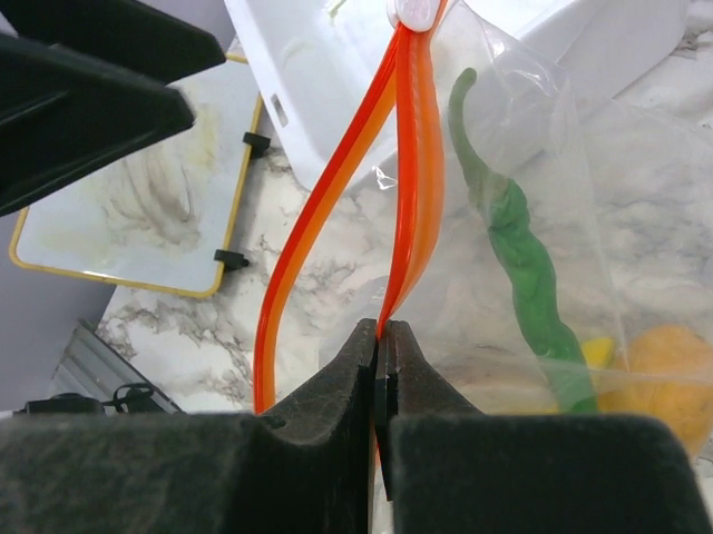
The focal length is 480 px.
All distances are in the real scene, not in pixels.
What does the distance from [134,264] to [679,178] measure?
0.523m

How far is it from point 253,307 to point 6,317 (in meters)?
0.374

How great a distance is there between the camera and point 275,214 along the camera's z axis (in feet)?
1.867

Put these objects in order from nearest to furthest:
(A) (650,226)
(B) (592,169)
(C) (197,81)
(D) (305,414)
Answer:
1. (D) (305,414)
2. (A) (650,226)
3. (B) (592,169)
4. (C) (197,81)

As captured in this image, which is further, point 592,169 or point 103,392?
point 103,392

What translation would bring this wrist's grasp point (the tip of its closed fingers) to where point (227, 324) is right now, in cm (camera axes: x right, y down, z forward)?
(-15.3, 4.6, 41.5)

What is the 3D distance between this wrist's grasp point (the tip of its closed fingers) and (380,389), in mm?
46

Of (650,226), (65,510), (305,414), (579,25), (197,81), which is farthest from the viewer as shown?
(197,81)

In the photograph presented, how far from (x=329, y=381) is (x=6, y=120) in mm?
140

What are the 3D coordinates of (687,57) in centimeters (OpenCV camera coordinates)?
(25.5, -16.3, 34.6)

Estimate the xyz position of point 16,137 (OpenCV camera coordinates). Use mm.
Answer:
(-109, -42, 167)

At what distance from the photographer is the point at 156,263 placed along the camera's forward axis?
0.549 m

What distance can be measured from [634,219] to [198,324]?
1.571 ft

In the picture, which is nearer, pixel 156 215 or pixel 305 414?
pixel 305 414

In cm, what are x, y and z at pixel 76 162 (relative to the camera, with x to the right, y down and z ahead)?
(-9.5, -3.6, 17.4)

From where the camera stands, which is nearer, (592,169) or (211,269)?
(592,169)

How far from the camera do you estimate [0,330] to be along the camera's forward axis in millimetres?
682

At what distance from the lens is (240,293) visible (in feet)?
1.859

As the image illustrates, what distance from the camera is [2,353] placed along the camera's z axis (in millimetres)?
692

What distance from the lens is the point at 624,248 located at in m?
0.329

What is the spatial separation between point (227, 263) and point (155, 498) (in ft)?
1.757

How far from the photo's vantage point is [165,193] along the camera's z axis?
1.855 ft

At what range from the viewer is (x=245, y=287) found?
22.21 inches

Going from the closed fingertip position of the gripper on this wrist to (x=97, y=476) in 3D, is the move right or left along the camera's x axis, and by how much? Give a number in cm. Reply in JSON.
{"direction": "left", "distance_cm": 2.5}

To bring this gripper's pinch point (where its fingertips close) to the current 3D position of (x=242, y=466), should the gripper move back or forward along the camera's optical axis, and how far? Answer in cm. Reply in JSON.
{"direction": "back", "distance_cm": 11.4}

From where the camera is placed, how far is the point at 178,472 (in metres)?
0.033

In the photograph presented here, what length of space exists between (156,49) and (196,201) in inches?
14.31
